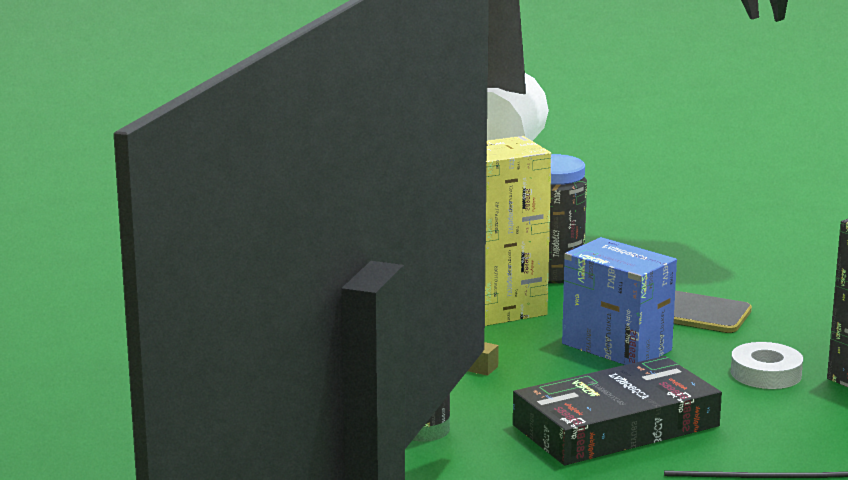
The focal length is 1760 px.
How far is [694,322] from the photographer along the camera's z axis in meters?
1.833

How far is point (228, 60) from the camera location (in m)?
2.868

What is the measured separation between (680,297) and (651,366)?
0.814 feet

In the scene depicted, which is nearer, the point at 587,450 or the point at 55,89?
the point at 587,450

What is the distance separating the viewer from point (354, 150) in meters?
1.191

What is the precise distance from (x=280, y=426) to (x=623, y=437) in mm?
524

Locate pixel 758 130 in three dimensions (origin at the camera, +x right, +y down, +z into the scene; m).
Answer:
(0.475, -0.155, 2.498)

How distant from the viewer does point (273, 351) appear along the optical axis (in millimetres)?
1099

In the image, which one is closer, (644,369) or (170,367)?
(170,367)

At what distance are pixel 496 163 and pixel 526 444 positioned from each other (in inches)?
12.87

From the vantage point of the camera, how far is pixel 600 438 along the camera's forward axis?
155.8 cm

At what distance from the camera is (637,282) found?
1.709 m

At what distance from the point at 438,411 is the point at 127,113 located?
1142 mm

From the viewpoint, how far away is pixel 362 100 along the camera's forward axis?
3.917 feet

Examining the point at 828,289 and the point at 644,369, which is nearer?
the point at 644,369

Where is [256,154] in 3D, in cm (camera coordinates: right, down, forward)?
(-9.9, -5.1, 103.9)

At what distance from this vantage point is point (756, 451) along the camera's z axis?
61.98 inches
